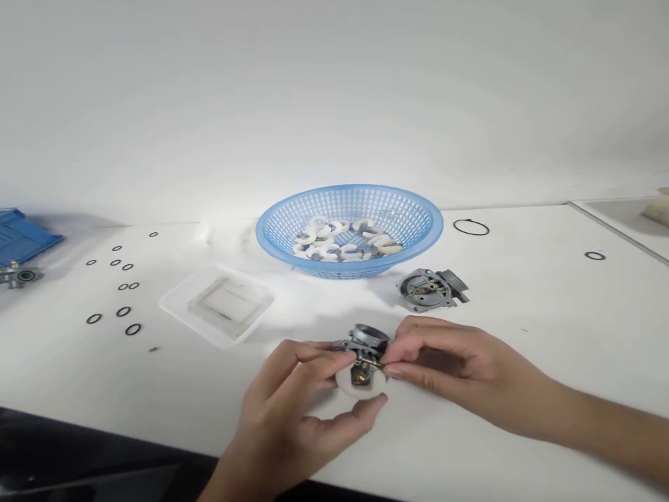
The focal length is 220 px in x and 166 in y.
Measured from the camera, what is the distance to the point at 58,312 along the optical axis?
0.333 m

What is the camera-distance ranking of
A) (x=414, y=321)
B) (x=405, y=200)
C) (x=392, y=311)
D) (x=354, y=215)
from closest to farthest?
(x=414, y=321) < (x=392, y=311) < (x=405, y=200) < (x=354, y=215)

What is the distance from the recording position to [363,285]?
0.356 meters

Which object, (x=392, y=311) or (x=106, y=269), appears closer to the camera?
(x=392, y=311)

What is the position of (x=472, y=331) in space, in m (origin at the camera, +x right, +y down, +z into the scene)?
(0.118, 0.094, 0.217)

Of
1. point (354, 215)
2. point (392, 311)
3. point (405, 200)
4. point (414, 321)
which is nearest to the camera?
point (414, 321)

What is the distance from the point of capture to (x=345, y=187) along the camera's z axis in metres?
0.449

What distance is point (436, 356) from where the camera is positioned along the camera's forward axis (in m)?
0.266

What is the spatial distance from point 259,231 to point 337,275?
5.97 inches

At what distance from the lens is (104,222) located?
2.017 ft

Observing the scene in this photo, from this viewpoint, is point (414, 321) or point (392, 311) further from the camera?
point (392, 311)

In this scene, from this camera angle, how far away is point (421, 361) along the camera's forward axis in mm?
262

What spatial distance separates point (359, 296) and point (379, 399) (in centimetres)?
16.0

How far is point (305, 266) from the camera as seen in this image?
0.938ft

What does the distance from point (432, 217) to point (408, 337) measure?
22.1cm

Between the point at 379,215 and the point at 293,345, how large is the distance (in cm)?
36.0

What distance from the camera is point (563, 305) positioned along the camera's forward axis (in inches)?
13.97

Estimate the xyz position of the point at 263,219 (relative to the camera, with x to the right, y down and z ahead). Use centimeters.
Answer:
(-12.3, -7.2, 36.7)

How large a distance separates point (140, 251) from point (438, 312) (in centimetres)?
62.6

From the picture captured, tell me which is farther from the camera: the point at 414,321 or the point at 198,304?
the point at 198,304

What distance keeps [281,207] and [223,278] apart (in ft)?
0.682

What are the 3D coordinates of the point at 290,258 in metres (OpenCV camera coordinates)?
(-0.061, 0.013, 0.290)

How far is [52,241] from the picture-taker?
0.508 m
